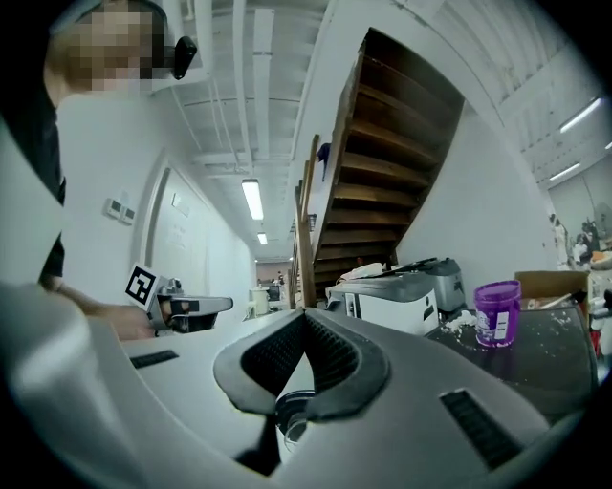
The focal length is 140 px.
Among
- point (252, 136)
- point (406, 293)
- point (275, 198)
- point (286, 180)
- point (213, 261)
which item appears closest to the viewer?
point (406, 293)

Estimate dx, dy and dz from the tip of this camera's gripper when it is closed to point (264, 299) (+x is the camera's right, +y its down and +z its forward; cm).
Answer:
(-128.8, 171.4, 394.5)

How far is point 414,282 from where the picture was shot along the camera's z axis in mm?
651

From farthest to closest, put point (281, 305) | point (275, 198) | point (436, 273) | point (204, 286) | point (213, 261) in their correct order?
point (281, 305), point (275, 198), point (213, 261), point (204, 286), point (436, 273)

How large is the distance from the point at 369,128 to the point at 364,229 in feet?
3.69

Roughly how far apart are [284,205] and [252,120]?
1.94 m

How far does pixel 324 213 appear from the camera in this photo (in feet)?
4.23

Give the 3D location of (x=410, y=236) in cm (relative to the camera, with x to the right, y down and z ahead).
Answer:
(134.4, -5.4, 165.4)

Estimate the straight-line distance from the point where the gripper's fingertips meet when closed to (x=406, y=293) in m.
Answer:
0.74

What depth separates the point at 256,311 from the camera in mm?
3825

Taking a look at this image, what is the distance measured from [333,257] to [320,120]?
57.69 inches

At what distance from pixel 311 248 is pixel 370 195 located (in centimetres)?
91.2

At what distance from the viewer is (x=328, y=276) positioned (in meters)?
1.98

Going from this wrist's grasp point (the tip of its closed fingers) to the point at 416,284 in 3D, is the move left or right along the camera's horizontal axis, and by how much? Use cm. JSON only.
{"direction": "right", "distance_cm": 58.5}

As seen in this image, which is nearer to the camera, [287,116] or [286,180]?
[287,116]

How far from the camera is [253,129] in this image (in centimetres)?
106.5

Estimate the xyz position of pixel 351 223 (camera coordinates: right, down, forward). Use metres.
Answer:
(0.456, -0.173, 1.464)

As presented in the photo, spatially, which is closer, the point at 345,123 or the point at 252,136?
the point at 345,123

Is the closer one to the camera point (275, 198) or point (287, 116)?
point (287, 116)

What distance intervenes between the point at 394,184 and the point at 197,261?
7.430ft

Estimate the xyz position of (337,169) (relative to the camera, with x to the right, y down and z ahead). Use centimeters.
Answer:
(22.4, -54.4, 102.8)

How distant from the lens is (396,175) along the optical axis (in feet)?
3.77

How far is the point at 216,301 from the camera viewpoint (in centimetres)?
20.1

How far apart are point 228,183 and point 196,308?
2338mm

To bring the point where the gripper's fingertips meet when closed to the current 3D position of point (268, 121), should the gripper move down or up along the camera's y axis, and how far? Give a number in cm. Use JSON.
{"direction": "up", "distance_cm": 104.3}

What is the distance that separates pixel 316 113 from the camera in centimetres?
94.0

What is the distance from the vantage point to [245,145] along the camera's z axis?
3.723 feet
